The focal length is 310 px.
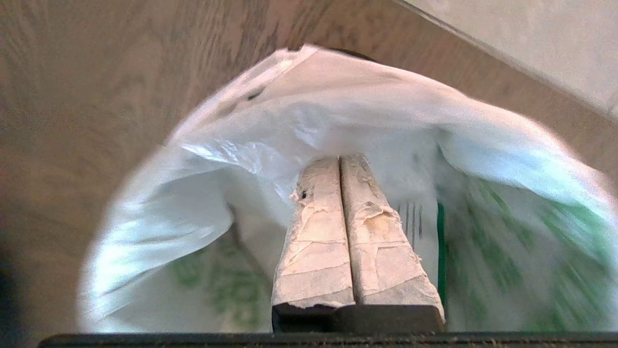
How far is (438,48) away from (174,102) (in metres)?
0.34

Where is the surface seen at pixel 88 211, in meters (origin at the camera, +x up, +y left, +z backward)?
(-0.053, 0.327, -0.457)

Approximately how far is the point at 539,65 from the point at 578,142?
0.13 m

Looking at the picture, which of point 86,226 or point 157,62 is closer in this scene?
point 157,62

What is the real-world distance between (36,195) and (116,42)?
25.8cm

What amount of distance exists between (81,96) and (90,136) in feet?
0.17

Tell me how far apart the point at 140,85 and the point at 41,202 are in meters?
0.24

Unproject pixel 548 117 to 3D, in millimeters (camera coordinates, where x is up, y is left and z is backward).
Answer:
(79, -325, -420)

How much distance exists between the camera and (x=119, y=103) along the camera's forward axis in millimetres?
397

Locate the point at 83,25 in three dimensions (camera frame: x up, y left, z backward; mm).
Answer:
(177, 269, -367)

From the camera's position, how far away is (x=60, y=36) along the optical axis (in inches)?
14.59

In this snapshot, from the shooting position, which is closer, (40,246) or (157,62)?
(157,62)

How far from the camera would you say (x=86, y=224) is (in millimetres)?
466

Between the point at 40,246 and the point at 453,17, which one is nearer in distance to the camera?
the point at 453,17

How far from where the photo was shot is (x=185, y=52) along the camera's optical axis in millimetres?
379

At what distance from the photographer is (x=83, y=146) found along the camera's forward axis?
417 millimetres

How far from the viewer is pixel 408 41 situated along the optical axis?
385 millimetres

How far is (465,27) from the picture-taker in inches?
14.94

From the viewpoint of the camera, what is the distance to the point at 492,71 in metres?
0.40

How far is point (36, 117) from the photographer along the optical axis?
403 millimetres

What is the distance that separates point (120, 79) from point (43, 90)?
0.10 meters
